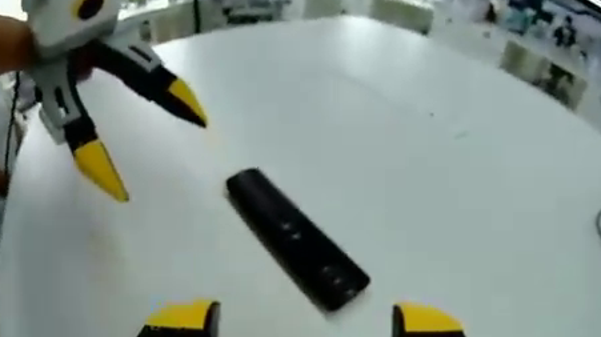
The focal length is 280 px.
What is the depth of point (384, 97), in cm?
43.5
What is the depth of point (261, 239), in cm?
21.8
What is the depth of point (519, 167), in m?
0.311
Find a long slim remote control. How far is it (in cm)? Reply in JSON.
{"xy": [324, 272], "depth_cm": 18.5}
